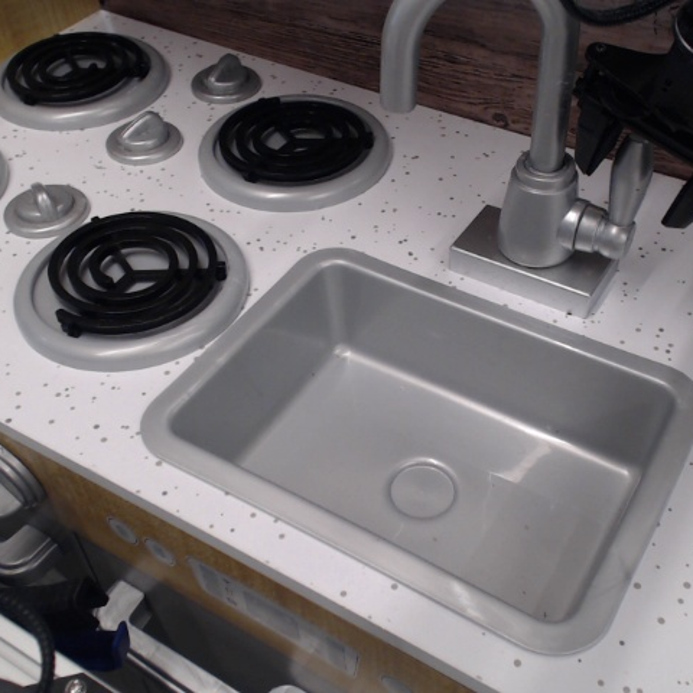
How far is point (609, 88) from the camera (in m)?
0.42
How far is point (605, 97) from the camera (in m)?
0.42
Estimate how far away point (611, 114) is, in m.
0.43
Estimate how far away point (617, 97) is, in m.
0.43
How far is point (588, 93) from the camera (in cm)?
42.5
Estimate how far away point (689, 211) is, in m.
0.44
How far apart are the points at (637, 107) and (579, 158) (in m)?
0.04
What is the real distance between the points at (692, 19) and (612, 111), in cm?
7.1
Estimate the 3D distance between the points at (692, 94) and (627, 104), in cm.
4.4
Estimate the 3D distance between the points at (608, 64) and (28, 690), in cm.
34.9
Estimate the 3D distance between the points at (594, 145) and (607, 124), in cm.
1.2
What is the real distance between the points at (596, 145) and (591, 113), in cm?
2.6
